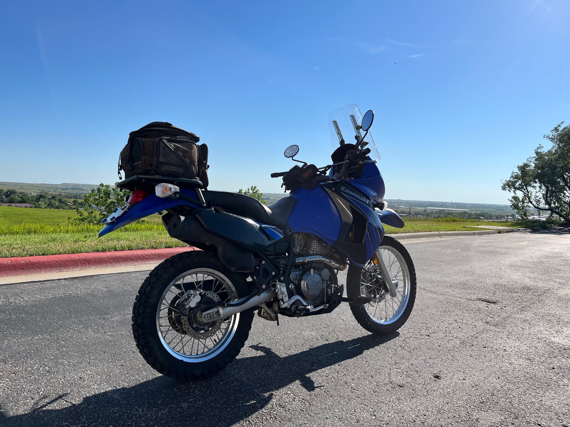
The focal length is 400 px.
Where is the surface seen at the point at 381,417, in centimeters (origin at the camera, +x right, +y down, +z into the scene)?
(57, 120, 233)

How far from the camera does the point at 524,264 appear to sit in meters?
8.00

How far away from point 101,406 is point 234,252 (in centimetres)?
121

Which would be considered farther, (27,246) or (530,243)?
(530,243)

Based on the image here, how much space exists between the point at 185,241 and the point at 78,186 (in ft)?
206

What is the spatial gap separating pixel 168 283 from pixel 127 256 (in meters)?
4.21

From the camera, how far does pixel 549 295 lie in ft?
17.7

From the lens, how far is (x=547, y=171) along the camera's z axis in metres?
26.6

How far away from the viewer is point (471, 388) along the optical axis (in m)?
2.73

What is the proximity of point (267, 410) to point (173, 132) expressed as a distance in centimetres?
188

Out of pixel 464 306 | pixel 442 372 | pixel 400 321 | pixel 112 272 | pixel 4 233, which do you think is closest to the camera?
pixel 442 372

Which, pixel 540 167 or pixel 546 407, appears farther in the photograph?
pixel 540 167

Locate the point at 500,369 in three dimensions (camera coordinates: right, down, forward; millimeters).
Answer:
(1645, 1194, 3027)

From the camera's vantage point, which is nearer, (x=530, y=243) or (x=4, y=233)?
(x=4, y=233)

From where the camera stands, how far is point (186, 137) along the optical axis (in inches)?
107

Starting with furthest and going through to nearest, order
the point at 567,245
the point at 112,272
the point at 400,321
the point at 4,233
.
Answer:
the point at 567,245, the point at 4,233, the point at 112,272, the point at 400,321

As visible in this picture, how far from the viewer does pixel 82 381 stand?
2.63 metres

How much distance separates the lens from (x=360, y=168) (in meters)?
3.76

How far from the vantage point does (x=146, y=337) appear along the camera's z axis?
2.51 metres

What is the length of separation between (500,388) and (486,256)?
7093 millimetres

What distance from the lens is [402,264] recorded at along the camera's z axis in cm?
418

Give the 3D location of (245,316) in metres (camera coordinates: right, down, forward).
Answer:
(-0.30, 0.76, 2.95)

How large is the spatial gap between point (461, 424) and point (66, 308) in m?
3.70
